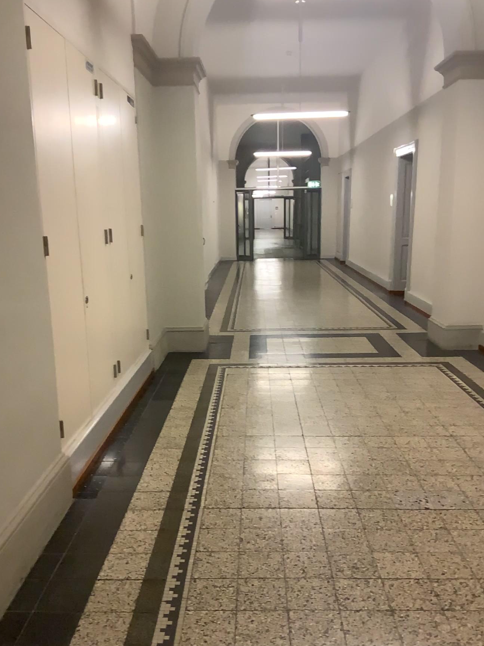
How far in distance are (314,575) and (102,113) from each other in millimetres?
3322

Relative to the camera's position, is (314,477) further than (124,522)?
Yes

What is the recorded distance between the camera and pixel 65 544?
9.07ft

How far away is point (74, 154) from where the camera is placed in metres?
3.53

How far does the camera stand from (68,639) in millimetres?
2168

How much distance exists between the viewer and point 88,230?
3771mm

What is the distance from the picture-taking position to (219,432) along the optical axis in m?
4.19

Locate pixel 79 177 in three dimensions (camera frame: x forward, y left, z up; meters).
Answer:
(3.62, 0.99, 0.88)

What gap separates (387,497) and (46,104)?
2739 mm

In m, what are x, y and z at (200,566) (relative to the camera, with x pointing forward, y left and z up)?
(2.60, 0.18, -1.07)

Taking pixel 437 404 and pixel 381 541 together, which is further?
pixel 437 404

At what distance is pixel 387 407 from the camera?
462 centimetres

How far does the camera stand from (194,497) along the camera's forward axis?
10.7ft

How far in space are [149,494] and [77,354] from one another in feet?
3.10

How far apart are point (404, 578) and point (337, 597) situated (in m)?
0.32

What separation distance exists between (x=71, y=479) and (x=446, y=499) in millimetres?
2017

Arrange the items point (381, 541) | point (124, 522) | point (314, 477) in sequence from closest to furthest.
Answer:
point (381, 541) < point (124, 522) < point (314, 477)

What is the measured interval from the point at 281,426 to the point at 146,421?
1014 mm

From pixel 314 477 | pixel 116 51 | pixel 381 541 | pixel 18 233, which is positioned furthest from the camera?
pixel 116 51

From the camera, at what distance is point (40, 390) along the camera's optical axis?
2852 mm

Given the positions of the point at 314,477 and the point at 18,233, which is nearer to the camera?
the point at 18,233

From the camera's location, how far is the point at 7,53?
2.50 m

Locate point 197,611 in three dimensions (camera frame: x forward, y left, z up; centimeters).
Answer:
(231, 17, -112)
